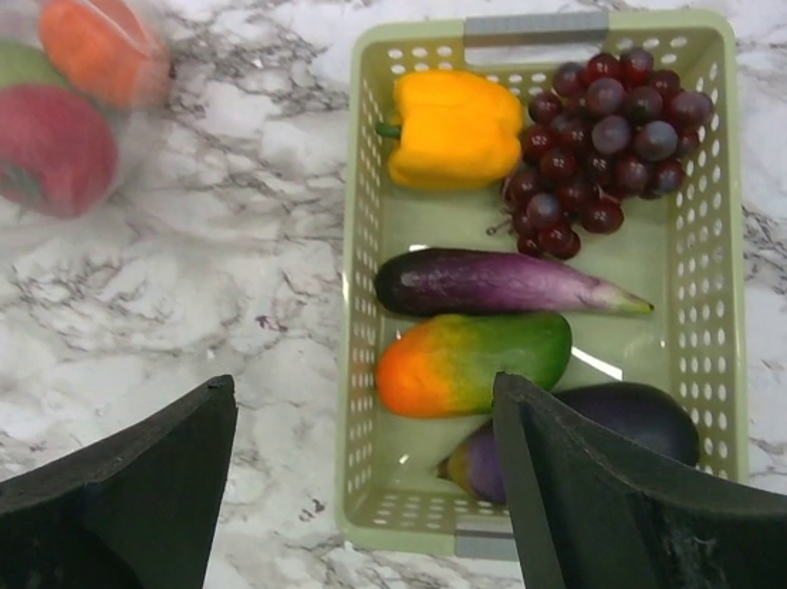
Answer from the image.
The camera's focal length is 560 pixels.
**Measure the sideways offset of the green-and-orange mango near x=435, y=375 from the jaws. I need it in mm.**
right by 34

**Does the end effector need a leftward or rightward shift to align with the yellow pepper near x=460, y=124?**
right

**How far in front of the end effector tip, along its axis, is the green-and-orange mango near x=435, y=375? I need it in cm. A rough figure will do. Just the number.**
10

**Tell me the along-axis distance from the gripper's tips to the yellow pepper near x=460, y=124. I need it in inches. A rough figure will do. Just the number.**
8

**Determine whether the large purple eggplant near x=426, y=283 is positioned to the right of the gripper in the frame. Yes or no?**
Yes

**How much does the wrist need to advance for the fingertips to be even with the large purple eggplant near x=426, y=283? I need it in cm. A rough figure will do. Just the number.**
16

